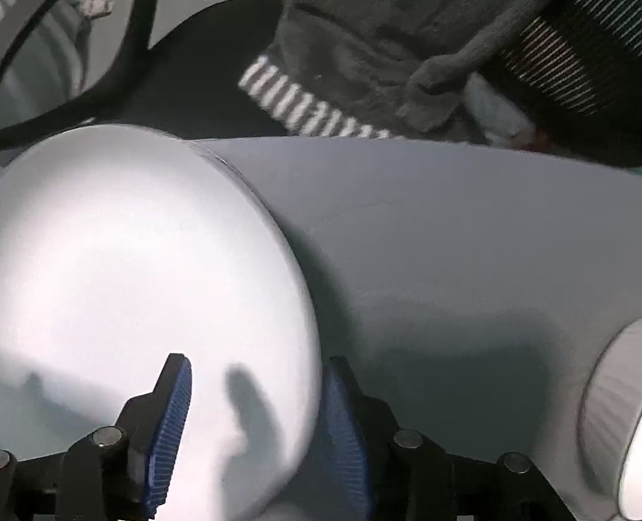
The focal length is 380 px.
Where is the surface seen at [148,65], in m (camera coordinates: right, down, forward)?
(-0.197, -0.239, 0.384)

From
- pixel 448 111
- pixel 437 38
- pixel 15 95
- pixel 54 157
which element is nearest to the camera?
pixel 54 157

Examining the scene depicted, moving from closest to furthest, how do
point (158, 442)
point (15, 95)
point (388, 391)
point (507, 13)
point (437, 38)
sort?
point (158, 442)
point (388, 391)
point (507, 13)
point (437, 38)
point (15, 95)

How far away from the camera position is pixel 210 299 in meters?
0.143

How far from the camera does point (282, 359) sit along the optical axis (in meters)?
0.129

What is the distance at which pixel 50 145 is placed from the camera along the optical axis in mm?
122

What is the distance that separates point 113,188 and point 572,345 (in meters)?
0.228

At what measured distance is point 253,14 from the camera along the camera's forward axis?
14.98 inches

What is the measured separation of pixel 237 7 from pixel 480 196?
1.267ft

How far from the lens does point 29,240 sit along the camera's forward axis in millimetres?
138

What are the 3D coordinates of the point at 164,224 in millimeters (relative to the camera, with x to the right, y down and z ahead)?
(-60, -15, 141)

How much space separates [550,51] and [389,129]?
0.630ft

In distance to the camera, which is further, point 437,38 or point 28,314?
point 437,38

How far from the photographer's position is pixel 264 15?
0.380 meters

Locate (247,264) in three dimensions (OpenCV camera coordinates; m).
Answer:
(-0.026, 0.001, 0.133)

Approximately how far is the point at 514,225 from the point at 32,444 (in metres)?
0.252

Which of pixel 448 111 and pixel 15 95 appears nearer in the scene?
pixel 448 111

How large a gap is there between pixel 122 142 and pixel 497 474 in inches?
6.16

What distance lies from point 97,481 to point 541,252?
18.8 cm

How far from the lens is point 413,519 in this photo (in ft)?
0.180

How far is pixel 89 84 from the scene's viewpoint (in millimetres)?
816

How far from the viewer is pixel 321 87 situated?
377mm

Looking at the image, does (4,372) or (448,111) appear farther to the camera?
(448,111)
